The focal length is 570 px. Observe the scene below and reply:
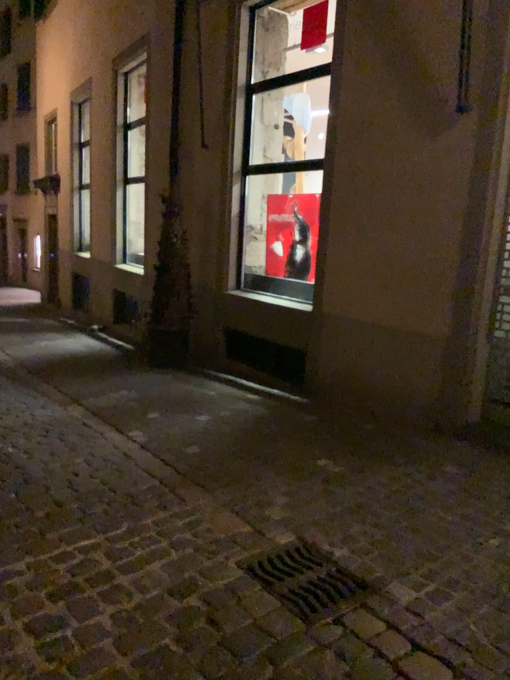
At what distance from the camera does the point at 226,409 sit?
4.91m

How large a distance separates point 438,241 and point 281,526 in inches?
95.9

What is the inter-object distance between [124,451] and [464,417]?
2431 millimetres

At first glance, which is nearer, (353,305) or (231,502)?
(231,502)

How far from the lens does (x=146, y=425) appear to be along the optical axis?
14.7ft

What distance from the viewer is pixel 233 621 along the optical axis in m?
2.17

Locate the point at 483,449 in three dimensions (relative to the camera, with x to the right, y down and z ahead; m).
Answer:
(1.56, 0.79, 3.87)

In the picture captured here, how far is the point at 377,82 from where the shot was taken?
14.8 ft

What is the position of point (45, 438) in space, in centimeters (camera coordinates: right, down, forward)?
(-148, 75, 403)

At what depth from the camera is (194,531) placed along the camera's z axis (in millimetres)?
2848

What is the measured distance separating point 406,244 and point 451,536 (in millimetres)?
2358

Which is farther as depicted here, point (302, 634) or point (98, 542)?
point (98, 542)

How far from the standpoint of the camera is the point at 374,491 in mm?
3287

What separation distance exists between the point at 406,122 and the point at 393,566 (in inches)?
128

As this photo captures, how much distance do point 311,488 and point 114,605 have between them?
55.8 inches

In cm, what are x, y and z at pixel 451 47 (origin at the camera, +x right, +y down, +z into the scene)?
(139, -201, 400)

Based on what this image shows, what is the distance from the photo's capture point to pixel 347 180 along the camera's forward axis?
488 centimetres

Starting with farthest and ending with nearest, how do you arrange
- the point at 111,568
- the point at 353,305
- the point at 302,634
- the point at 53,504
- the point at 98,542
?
the point at 353,305
the point at 53,504
the point at 98,542
the point at 111,568
the point at 302,634

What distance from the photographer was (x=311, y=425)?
447 centimetres

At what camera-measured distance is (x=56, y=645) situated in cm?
200

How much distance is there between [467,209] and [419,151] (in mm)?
629

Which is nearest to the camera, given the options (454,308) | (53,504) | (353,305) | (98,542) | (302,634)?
(302,634)
